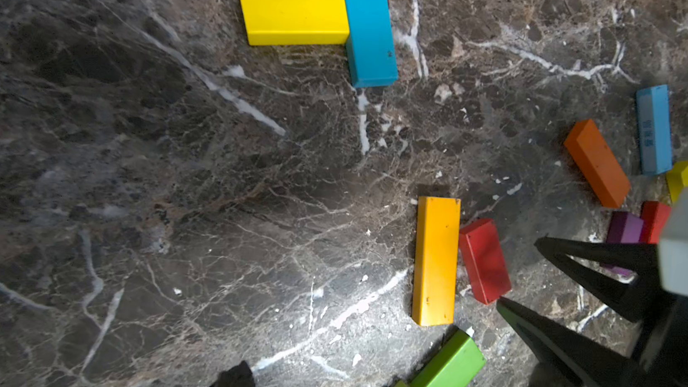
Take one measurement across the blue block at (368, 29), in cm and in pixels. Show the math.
Physical size ≈ 2.8 cm
Endpoints: (349, 32), (391, 26)
Size in pixels = √((391 − 349)² + (32 − 26)²) = 42 px
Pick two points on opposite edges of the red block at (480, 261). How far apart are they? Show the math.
Physical size ≈ 3.2 cm
Endpoints: (466, 266), (503, 256)
Size in pixels = √((503 − 466)² + (266 − 256)²) = 38 px
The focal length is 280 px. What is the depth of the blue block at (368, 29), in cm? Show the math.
Distance from the camera = focal length × physical size ÷ size in pixels = 280 × 2.8 ÷ 42 = 18.7 cm
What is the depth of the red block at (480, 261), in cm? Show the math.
Distance from the camera = focal length × physical size ÷ size in pixels = 280 × 3.2 ÷ 38 = 23.6 cm
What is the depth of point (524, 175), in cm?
25.5
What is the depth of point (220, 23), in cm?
16.4
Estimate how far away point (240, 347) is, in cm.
17.8
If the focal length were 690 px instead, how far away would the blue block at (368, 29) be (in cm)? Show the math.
Distance from the camera = focal length × physical size ÷ size in pixels = 690 × 2.8 ÷ 42 = 46.0 cm
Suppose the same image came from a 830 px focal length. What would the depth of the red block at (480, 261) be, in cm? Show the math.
Distance from the camera = focal length × physical size ÷ size in pixels = 830 × 3.2 ÷ 38 = 69.9 cm
